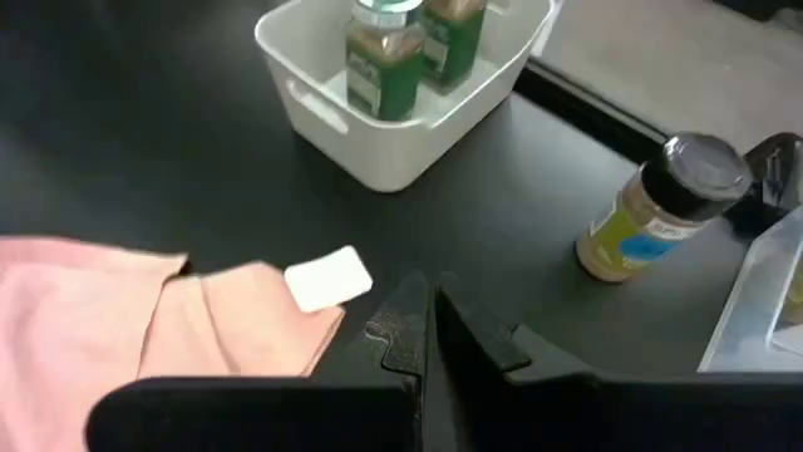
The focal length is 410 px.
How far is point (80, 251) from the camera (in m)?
0.262
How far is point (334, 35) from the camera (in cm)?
33.2
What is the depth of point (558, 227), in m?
0.300
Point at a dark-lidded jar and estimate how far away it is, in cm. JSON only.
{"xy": [659, 207], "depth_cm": 21.1}
